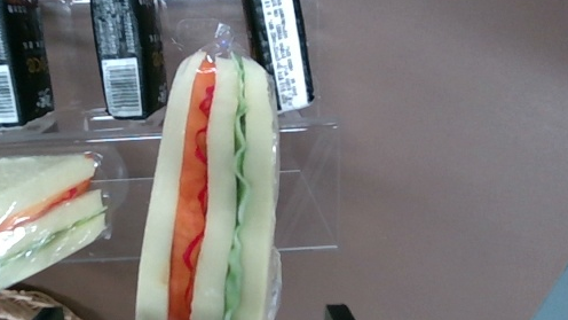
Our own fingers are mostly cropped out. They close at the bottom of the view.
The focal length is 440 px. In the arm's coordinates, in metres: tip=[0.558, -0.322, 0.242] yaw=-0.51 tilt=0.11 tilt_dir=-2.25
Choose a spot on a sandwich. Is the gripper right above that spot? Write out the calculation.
Sandwich: at (208, 226)
Going straight down, the gripper lands at: (202, 287)
Gap right in the image ≈ 0.002 m
Gap up in the image ≈ 0.018 m
Image right, in the arm's axes = (cos(yaw), sin(yaw)) = (cos(-0.51), sin(-0.51)) = (0.873, -0.488)
Image up, in the arm's axes = (-sin(yaw), cos(yaw)) = (0.488, 0.873)
Move = gap right × image right + gap up × image up = 0.002 × (0.873, -0.488) + 0.018 × (0.488, 0.873) = (0.011, 0.015) m
Target = tip + move = (0.558, -0.322) + (0.011, 0.015) = (0.569, -0.307) m
Distance to move = √(0.011² + 0.015²) = 0.019 m
Lined up (within 0.02 m)? 0.019 < 0.02, so yes
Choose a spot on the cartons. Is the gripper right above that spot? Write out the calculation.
Cartons: at (125, 48)
Going straight down, the gripper lands at: (202, 287)
Gap right in the image ≈ -0.046 m
Gap up in the image ≈ 0.090 m
Image right, in the arm's axes = (cos(yaw), sin(yaw)) = (cos(-0.51), sin(-0.51)) = (0.873, -0.488)
Image up, in the arm's axes = (-sin(yaw), cos(yaw)) = (0.488, 0.873)
Move = gap right × image right + gap up × image up = -0.046 × (0.873, -0.488) + 0.090 × (0.488, 0.873) = (0.004, 0.101) m
Target = tip + move = (0.558, -0.322) + (0.004, 0.101) = (0.562, -0.221) m
Distance to move = √(0.004² + 0.101²) = 0.101 m
Lined up (within 0.02 m)? 0.101 ≥ 0.02, so no
